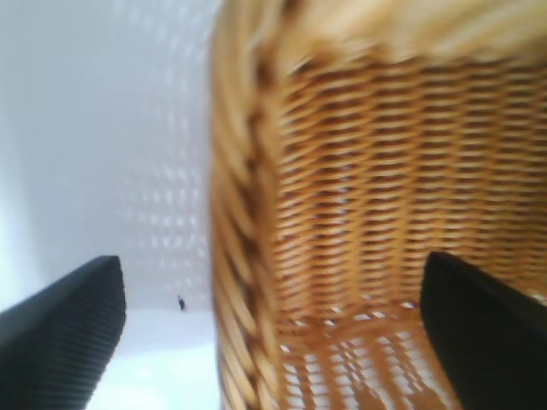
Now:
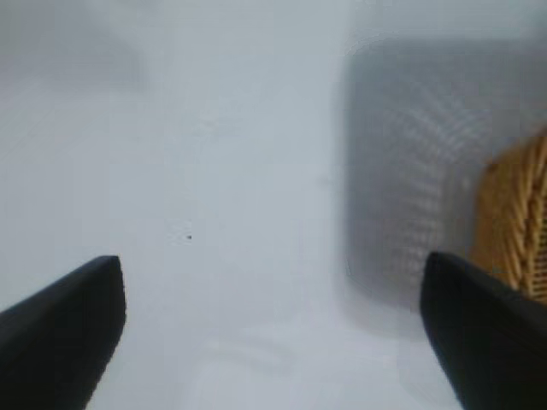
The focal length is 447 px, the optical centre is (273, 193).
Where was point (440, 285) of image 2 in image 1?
on the gripper
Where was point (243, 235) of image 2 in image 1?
out of view
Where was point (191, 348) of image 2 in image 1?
out of view
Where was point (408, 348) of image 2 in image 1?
[156, 362]
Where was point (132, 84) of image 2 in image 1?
out of view
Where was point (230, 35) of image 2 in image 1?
out of view
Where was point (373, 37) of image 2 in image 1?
out of view
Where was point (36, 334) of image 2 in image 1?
on the gripper
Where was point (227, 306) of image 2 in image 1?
out of view
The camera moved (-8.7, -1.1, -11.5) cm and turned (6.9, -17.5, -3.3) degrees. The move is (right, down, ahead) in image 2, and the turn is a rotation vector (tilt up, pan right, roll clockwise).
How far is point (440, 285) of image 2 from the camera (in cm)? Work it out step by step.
In image 1: it moves with the camera, so can't triangulate
Depth by eye ≈ 11.5 cm
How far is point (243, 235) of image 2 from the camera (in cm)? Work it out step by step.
In image 1: out of view, so can't triangulate
Depth by eye ≈ 28.7 cm
